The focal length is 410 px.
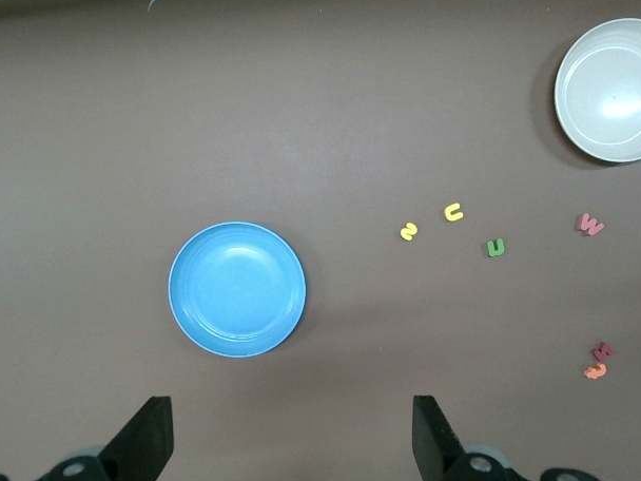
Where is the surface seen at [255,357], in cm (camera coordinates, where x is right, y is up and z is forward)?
(-9.9, -17.8, 61.8)

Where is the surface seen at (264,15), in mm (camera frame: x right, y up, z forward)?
(-82, 326, 595)

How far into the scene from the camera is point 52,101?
59.9 centimetres

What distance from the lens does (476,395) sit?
0.622m

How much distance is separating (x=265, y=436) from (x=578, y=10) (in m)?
0.787

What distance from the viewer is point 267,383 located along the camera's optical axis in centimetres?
62.0

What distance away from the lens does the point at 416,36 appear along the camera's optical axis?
0.597 meters

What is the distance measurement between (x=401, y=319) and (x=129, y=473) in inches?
21.02

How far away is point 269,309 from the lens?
0.605 metres

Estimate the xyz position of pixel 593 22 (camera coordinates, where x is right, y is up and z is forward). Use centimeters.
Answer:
(39.6, 31.6, 59.8)

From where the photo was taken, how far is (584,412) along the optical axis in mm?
624

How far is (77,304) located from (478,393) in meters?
0.628

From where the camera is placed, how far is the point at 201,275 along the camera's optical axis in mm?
603

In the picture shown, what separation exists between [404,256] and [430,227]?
59 millimetres

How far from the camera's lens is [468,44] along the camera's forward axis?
59.8 cm

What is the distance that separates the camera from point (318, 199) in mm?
607

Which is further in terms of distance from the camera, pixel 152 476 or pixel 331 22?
pixel 331 22

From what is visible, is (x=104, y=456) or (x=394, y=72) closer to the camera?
(x=104, y=456)

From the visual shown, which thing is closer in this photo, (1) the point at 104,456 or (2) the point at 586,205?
(1) the point at 104,456

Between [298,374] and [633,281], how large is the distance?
528 millimetres

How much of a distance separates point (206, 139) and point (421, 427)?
55.1cm
